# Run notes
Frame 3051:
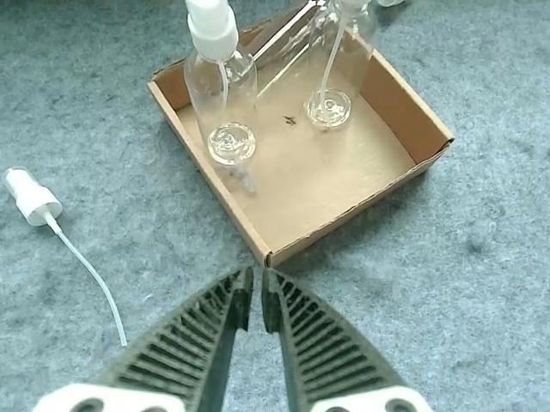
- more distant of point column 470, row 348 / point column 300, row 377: point column 470, row 348
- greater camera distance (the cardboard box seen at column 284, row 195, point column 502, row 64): point column 502, row 64
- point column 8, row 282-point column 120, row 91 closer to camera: point column 8, row 282
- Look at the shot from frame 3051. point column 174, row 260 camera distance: 0.266m
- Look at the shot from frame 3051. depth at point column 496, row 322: 0.258m
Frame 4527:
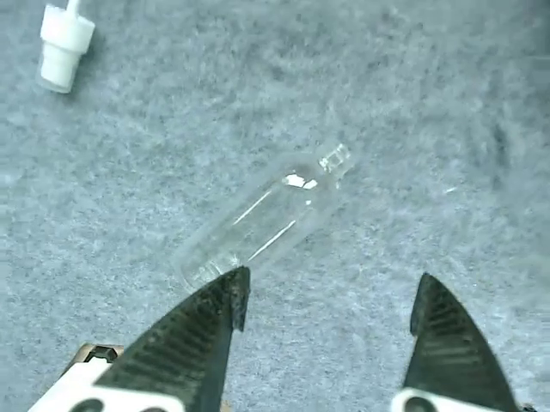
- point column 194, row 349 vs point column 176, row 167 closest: point column 194, row 349
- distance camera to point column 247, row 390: 0.261m
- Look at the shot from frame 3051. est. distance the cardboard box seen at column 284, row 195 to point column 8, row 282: 0.193m
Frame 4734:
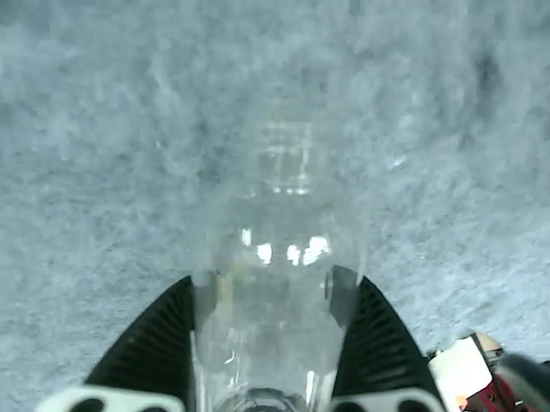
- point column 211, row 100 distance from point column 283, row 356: 0.079m
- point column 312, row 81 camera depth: 0.102m
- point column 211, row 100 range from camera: 0.099m
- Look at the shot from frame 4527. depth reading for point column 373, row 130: 0.207m
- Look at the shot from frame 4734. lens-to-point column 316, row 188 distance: 0.119m
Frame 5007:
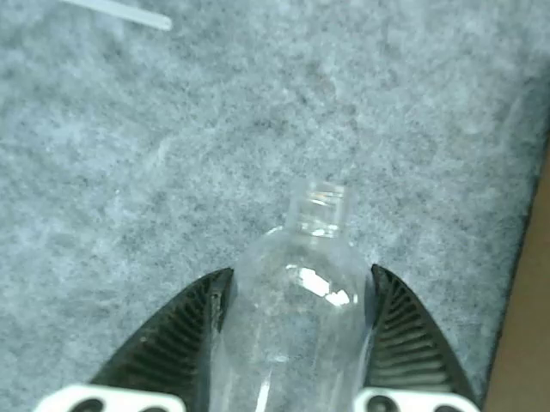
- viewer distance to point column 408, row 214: 0.129m
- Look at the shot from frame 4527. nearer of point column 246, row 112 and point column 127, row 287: point column 246, row 112
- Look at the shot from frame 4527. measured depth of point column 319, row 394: 0.255m
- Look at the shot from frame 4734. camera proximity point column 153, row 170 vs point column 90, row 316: point column 153, row 170
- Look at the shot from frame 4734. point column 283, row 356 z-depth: 0.121m
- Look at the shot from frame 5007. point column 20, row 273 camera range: 0.122m
